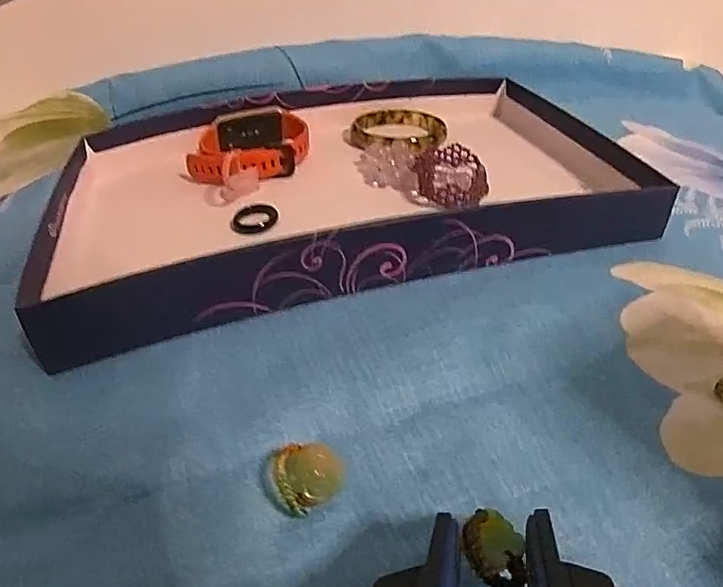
Is the gap between the camera and the spot at (608, 312) smaller than 30 cm?
1. Yes
2. No

1

does the camera sit more than 30 cm from the spot at (304, 272)
1. No
2. Yes

1

Distance, the spot at (608, 312) to the spot at (304, 272)?
1. 21 cm
2. 12 cm
3. 63 cm
4. 36 cm

2

Going by depth from the camera, is the spot at (443, 449) the nearer one relative to the spot at (86, 148)?
1. No
2. Yes

2

Say the depth of the spot at (305, 157).
1. 56 cm
2. 32 cm
3. 18 cm

2

Checking: how far is the spot at (409, 378) from my camera right now?
1. 48 cm
2. 29 cm
3. 18 cm

3

